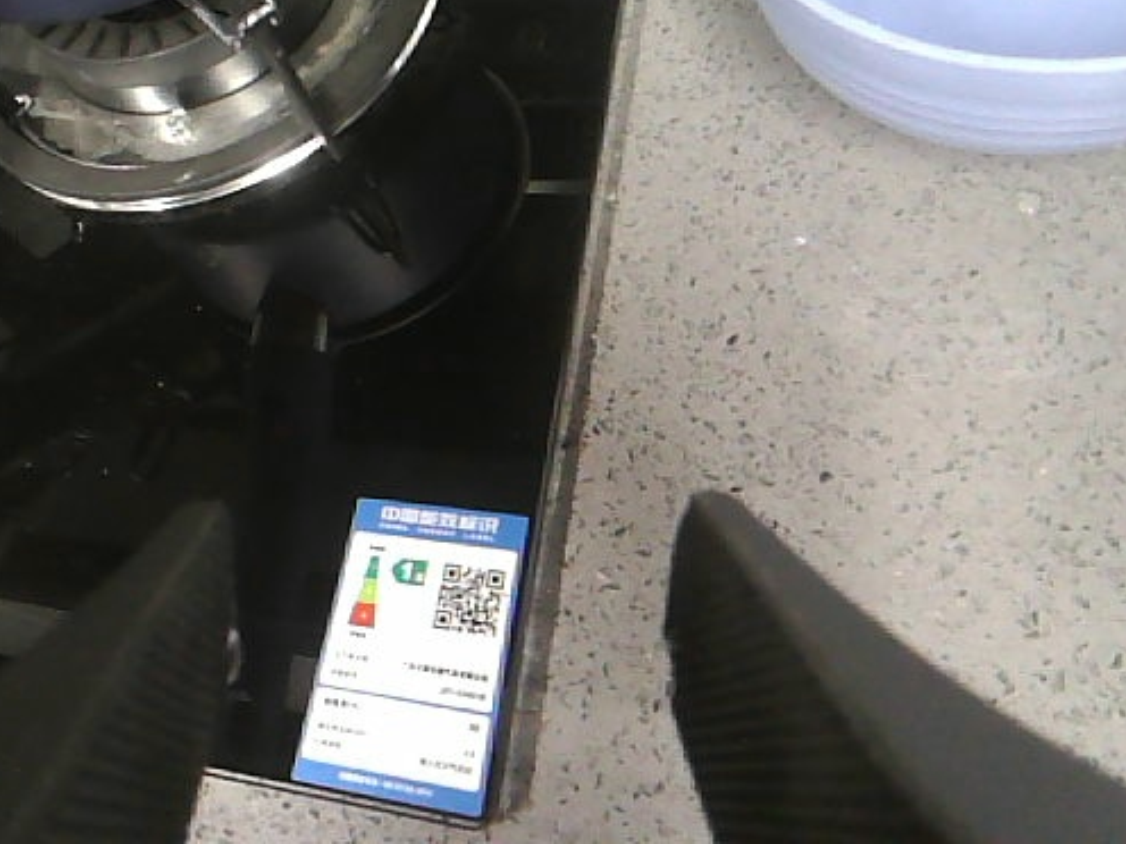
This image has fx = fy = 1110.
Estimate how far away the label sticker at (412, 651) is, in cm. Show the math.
Physical size ~ 4.5 cm
Edge pixels: (328, 637), (505, 668)
Apparent size = sqrt((505 - 328)**2 + (668 - 637)**2) = 180 px
Distance from the camera = focal length * physical size / apparent size = 1110 * 4.5 / 180 = 27.8 cm
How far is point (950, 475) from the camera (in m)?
0.261
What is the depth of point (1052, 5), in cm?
30.7
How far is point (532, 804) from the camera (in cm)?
24.9
